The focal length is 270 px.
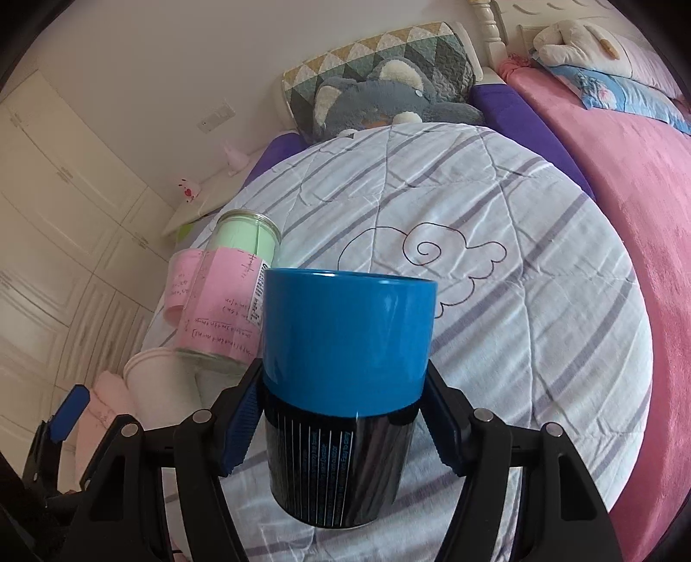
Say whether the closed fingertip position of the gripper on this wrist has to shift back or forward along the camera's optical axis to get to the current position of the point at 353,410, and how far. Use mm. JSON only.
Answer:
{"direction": "back", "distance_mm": 53}

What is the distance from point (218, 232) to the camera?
0.693 feet

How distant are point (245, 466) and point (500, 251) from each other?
23.1 cm

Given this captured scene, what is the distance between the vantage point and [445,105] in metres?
0.544

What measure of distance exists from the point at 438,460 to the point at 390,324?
8.9cm

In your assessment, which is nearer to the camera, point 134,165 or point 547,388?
point 547,388

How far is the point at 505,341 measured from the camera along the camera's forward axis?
12.4 centimetres

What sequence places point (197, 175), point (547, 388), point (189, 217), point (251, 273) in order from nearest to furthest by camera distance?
point (547, 388), point (251, 273), point (189, 217), point (197, 175)

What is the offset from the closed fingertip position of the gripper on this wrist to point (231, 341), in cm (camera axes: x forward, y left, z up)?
(3.7, 7.4, 0.7)

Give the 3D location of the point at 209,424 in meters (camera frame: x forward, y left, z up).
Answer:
(0.068, 0.040, -0.040)

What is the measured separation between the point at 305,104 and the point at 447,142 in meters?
0.791

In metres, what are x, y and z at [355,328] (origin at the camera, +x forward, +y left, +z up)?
(0.076, -0.004, -0.009)

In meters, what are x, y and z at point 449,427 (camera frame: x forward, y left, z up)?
(0.071, -0.034, -0.041)

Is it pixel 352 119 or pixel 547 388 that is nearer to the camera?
pixel 547 388

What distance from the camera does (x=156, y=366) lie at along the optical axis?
0.171 metres

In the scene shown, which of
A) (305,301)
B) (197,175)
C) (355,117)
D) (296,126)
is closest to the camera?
(305,301)

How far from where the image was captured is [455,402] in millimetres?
80

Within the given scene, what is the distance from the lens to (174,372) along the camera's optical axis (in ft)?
0.586

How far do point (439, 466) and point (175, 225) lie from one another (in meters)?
1.630

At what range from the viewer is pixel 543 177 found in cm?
15.7

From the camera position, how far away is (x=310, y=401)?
0.257 ft

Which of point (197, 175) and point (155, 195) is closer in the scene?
point (197, 175)

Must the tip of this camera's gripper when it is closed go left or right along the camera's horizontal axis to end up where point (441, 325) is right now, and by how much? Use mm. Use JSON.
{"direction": "right", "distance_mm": 58}

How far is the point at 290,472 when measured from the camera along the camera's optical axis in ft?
0.268

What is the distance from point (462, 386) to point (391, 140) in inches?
10.69

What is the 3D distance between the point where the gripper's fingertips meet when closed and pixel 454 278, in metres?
0.091

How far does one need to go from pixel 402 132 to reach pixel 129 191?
79.43 inches
